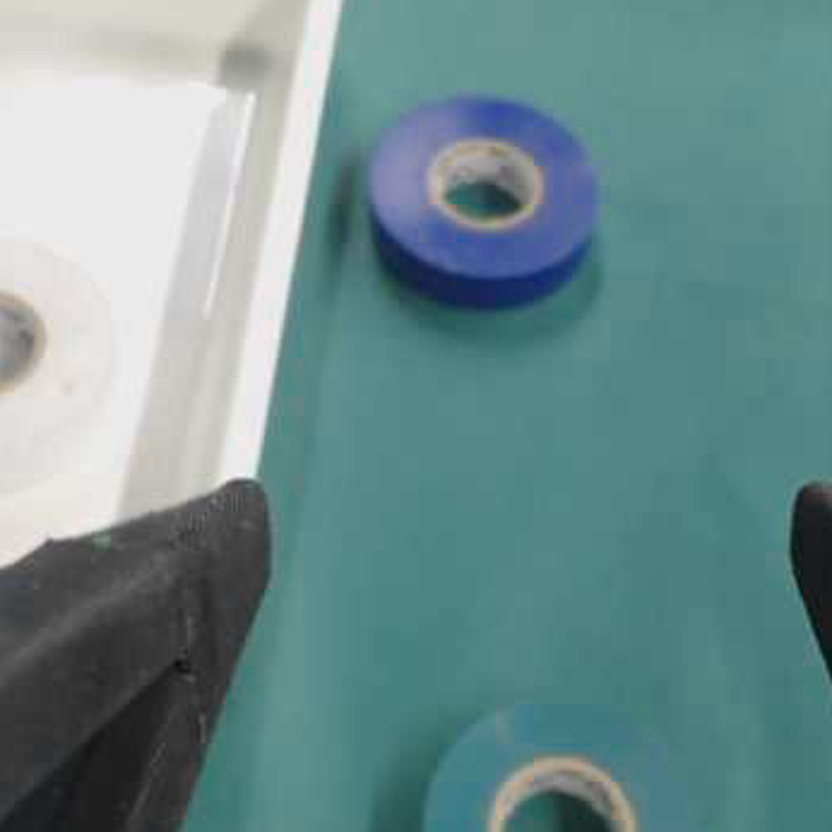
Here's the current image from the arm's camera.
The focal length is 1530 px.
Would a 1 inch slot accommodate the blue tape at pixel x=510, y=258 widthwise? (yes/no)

no

